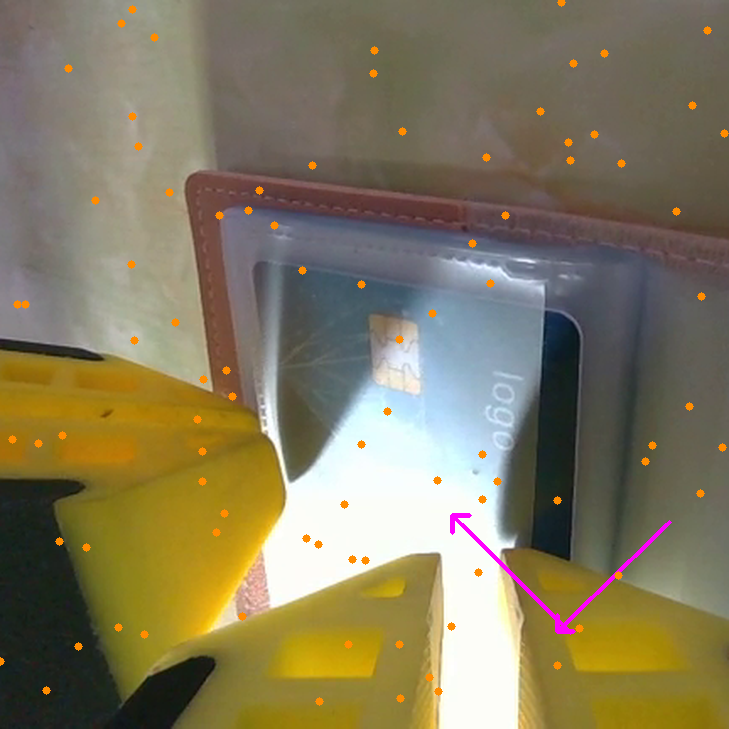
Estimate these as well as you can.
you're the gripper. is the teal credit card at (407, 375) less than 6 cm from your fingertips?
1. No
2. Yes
2. Yes
